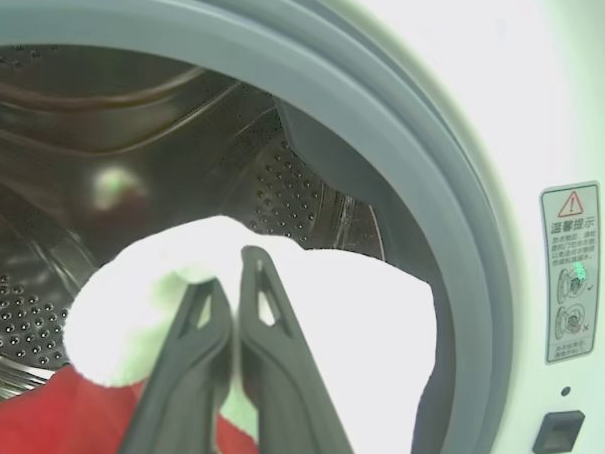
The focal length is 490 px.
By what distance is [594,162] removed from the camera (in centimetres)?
19.5

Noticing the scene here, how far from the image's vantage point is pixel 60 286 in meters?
0.51

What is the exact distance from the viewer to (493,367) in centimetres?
21.3

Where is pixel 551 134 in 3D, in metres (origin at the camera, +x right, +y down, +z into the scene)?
(0.091, -0.034, 0.185)

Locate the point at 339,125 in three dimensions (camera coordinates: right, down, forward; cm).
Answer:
(1.1, -3.2, 15.4)

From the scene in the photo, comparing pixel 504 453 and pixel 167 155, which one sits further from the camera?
pixel 167 155

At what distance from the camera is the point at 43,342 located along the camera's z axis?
520 millimetres

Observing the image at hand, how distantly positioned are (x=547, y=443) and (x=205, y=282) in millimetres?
218

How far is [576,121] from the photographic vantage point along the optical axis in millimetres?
186

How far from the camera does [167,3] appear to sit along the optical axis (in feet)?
0.41

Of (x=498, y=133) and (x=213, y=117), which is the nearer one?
(x=498, y=133)

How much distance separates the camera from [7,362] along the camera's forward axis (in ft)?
1.68

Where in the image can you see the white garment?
(349,346)

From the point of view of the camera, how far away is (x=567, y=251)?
207mm

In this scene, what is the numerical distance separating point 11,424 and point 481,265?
26.5 centimetres

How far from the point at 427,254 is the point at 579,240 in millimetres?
66

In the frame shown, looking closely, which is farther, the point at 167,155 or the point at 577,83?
the point at 167,155

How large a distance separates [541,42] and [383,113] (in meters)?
0.06
